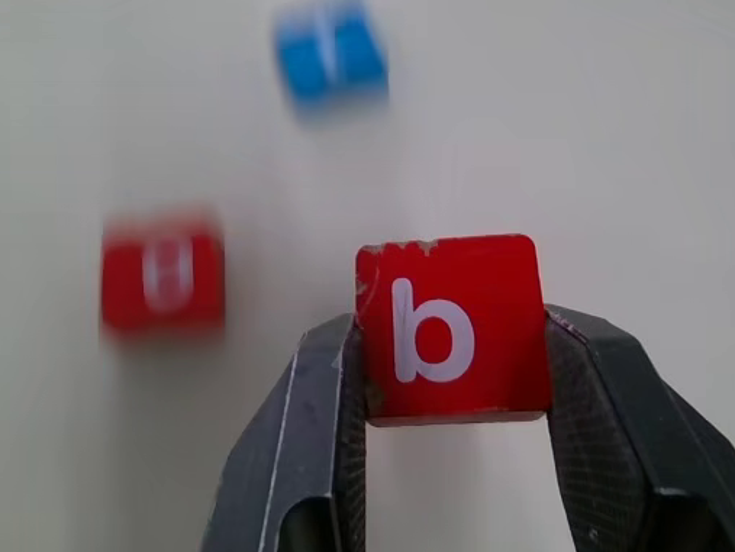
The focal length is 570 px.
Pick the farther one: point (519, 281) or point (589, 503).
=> The farther one is point (519, 281).
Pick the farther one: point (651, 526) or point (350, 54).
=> The farther one is point (350, 54).
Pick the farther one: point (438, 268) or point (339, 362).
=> The farther one is point (438, 268).
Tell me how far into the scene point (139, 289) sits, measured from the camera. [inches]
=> It's roughly 5.8 inches from the lens.
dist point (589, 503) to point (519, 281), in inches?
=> Roughly 1.6 inches.
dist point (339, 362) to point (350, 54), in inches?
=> I get 5.0 inches.
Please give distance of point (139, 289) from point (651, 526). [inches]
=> Roughly 5.0 inches in a straight line.
